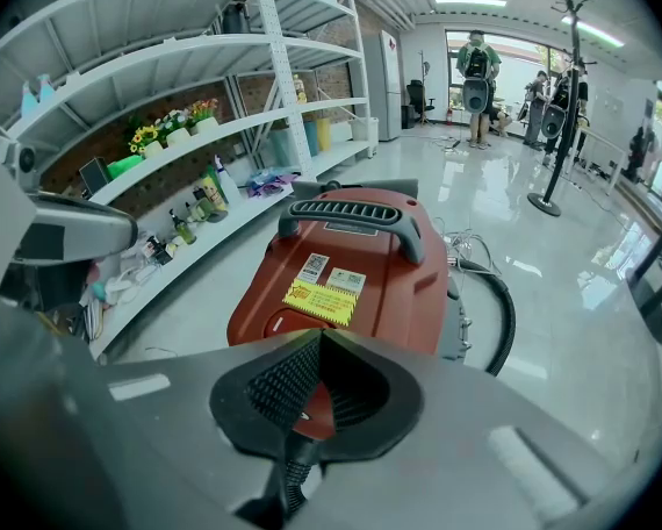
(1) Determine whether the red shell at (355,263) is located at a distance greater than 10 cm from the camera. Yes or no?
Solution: yes
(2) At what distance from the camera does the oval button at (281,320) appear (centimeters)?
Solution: 13.2 cm
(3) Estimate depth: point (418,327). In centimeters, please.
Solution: 13.1 cm
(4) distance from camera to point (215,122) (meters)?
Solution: 0.653 m
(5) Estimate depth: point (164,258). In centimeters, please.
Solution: 61.4 cm
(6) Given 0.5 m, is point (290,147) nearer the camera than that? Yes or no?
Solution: no
